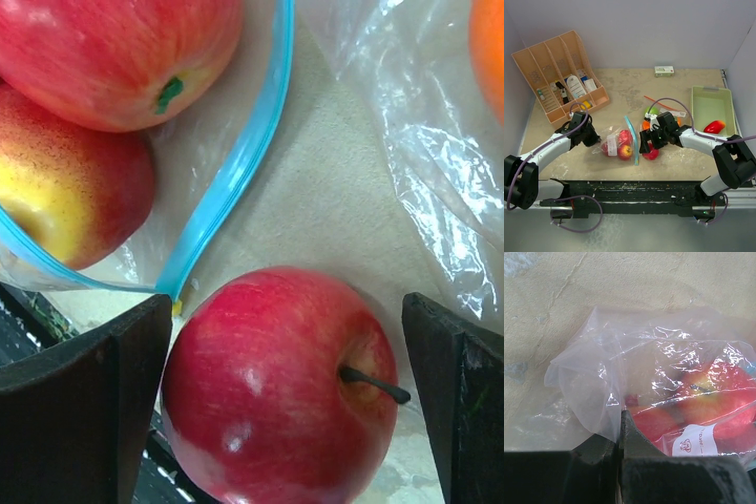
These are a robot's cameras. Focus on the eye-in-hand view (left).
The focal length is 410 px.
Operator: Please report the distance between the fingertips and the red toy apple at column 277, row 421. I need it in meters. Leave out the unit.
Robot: 0.053
